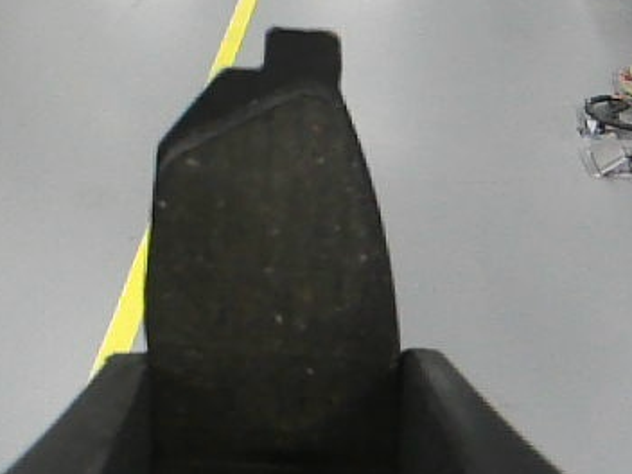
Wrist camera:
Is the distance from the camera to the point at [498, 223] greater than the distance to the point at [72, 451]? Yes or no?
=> Yes.
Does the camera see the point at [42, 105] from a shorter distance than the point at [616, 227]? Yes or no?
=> No.
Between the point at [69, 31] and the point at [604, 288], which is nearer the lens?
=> the point at [604, 288]
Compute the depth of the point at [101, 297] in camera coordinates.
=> 1.68 metres, roughly.
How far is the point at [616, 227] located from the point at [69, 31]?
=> 1.71 metres
